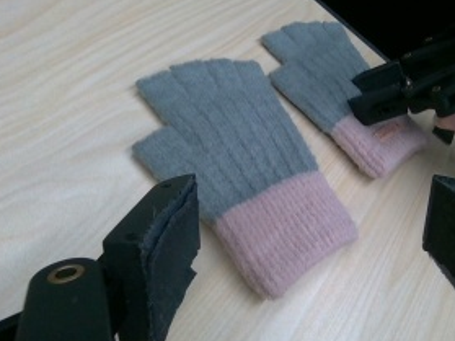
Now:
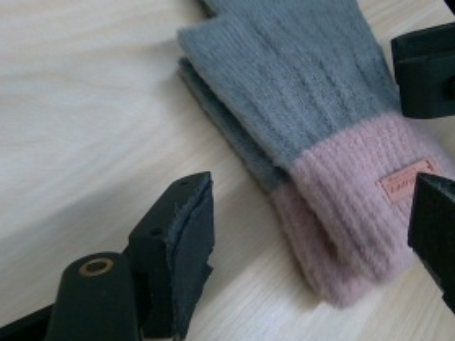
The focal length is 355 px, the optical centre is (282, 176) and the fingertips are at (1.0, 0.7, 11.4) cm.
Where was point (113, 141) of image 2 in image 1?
[93, 216]
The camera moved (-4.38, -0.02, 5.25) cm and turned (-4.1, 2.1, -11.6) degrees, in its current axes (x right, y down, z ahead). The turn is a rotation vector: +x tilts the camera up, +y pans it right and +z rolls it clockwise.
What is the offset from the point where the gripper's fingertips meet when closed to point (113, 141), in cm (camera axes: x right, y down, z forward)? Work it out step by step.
In image 1: (93, 216)
Lens distortion: small
Without the rotation = (93, 216) rotated by (4.1, -2.1, 11.6) degrees = (75, 150)
Parallax in x = 75 - 113 = -38 px
Pixels from centre = 75 - 282 = -207 px
Depth = (focal length × move right - pixels from centre × move ahead) / parallax = (355 × (-4.38) - (-207) × 5.25) / (-38) = (-1554.9 - (-1086.75)) / (-38) = -468.15 / (-38) = 12.3 cm
Right of the camera = (x - centre x) × depth / focal length = (113 - 282) × 12.3 / 355 = -5.9 cm
Down from the camera = (y - centre y) × depth / focal length = (141 - 176) × 12.3 / 355 = -1.2 cm
From the fingertips = (right, down, depth) - fingertips = (-5.9, -1.2, 12.3) - (1.0, 0.7, 11.4) = (-6.9, -1.9, 0.9) cm
Would the fingertips close on that exact spot? no
